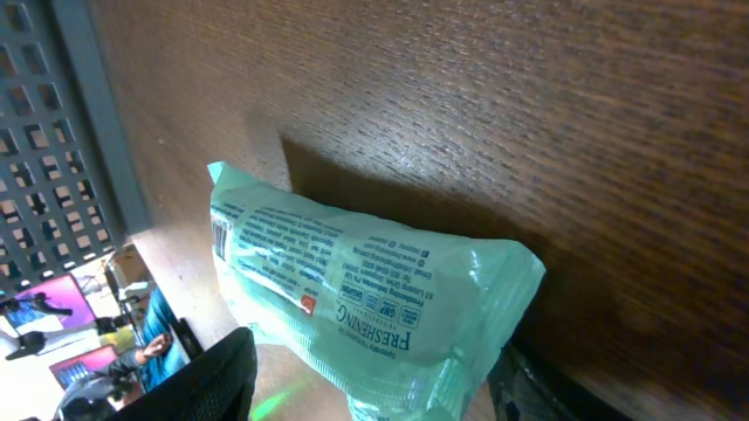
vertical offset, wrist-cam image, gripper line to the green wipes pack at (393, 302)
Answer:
0.016 m up
